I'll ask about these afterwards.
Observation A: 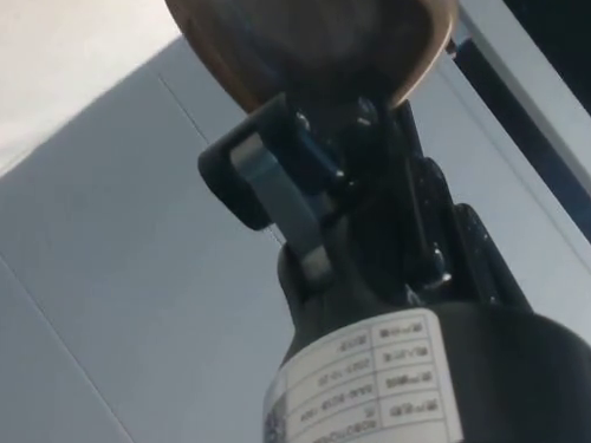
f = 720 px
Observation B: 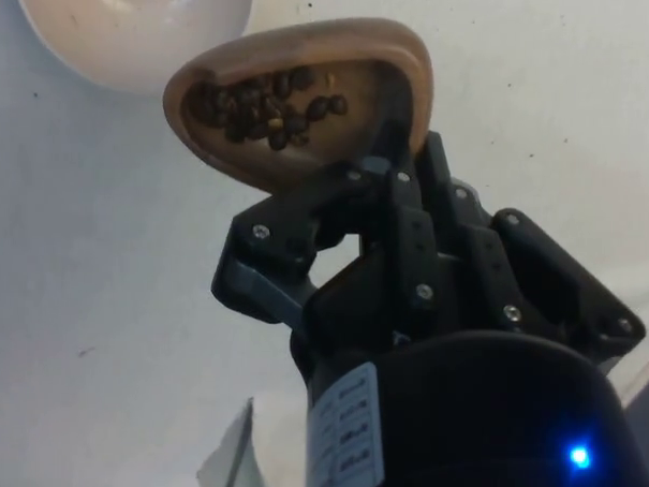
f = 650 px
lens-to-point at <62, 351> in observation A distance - 4.2 feet
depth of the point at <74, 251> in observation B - 1.6 feet
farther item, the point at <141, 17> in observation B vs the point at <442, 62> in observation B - The point at <442, 62> in observation B
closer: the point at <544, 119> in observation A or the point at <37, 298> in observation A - The point at <37, 298> in observation A
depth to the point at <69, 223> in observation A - 4.1 feet
